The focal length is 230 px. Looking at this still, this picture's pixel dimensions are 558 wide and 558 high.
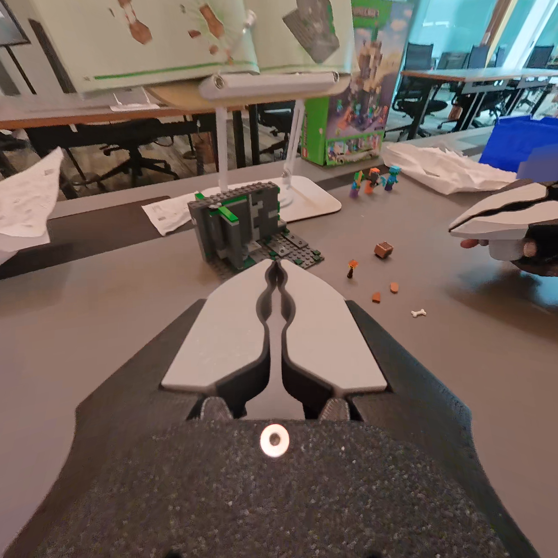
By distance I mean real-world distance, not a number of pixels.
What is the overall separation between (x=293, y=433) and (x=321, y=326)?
39mm

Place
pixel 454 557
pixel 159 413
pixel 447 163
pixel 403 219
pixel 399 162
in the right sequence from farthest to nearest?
pixel 399 162 → pixel 447 163 → pixel 403 219 → pixel 159 413 → pixel 454 557

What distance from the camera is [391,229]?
366 millimetres

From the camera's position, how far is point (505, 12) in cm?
340.2

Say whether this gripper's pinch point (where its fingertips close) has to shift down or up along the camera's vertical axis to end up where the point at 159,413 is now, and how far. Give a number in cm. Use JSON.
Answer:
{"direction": "down", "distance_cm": 4.2}

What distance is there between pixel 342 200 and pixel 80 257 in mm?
414

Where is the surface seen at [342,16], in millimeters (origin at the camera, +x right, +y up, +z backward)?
(92, 377, -336)

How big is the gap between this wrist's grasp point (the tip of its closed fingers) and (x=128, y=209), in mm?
372

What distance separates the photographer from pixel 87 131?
1.215 m

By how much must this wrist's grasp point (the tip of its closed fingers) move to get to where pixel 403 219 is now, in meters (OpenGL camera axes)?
(0.208, 0.090, -0.245)

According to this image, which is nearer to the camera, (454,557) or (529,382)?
(454,557)

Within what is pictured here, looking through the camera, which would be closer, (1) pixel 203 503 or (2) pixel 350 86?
(1) pixel 203 503

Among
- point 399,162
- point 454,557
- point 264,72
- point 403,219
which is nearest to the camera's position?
point 454,557

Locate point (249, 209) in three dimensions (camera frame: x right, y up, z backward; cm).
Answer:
(-3.7, 8.6, -29.0)

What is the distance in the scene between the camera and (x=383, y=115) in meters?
0.556

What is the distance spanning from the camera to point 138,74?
0.216 meters

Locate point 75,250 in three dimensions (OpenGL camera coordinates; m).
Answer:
(-0.271, 0.038, -0.313)

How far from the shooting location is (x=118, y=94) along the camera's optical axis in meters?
1.309

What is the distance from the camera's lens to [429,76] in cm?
245.3

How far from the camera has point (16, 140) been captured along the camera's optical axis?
9.211 ft

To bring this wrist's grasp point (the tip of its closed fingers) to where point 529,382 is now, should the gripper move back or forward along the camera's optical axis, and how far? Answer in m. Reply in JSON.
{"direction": "forward", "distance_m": 0.053}

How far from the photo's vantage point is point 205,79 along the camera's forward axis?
0.245 m

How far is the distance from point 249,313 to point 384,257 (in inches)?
10.83

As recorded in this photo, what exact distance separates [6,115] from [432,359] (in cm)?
182.2

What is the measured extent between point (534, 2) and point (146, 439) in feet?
24.797

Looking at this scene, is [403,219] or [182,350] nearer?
[182,350]
